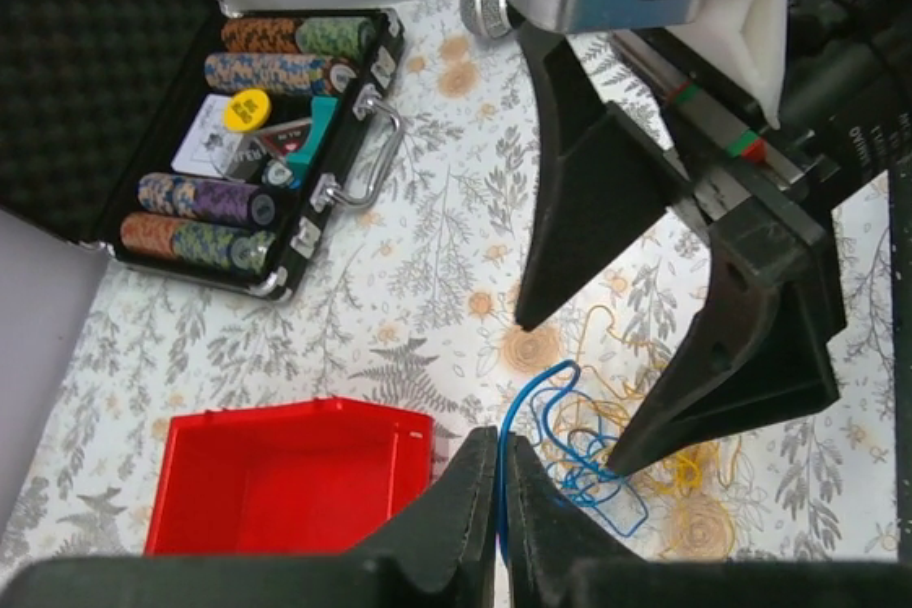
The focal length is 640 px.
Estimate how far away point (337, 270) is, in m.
0.548
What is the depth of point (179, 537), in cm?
43.1
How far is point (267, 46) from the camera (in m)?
0.623
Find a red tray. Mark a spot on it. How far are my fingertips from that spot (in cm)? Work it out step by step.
Where the fingertips would meet: pixel (501, 447), depth ≈ 14.9 cm
Red tray: pixel (290, 478), depth ≈ 48.9 cm
Ahead = object depth − fingertip depth = 48.9 − 14.9 = 34.0 cm
Right of the fingertips ≈ -16.6 cm
Down from the fingertips ≈ 6.6 cm
Straight-line distance = √(ahead² + right² + down²) = √(34.0² + (-16.6)² + 6.6²) = 38.4 cm
